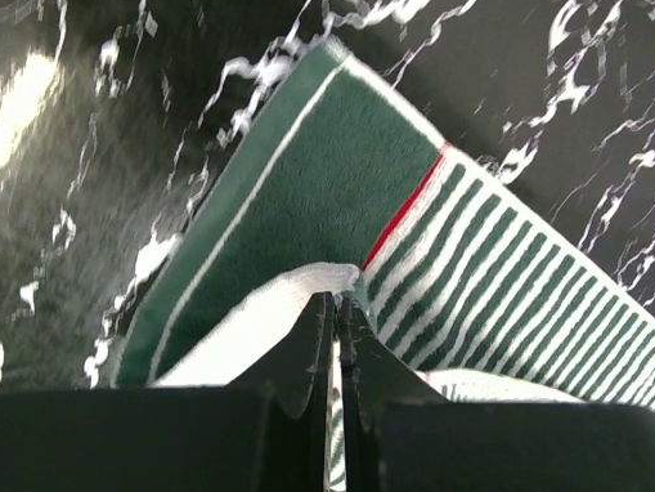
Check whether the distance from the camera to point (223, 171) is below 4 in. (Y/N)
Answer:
N
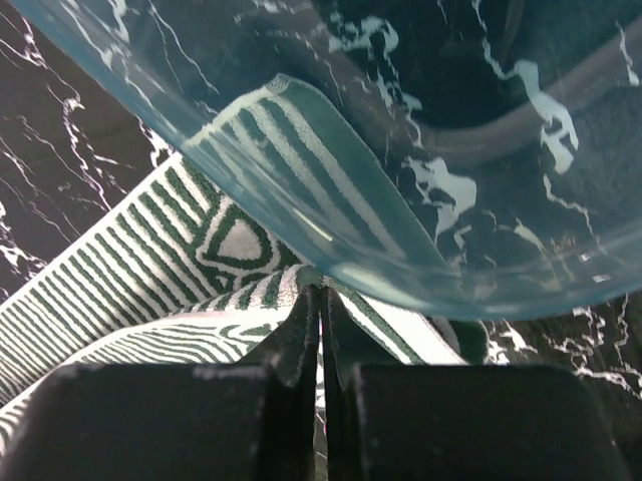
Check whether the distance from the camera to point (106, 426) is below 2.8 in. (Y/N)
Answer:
Y
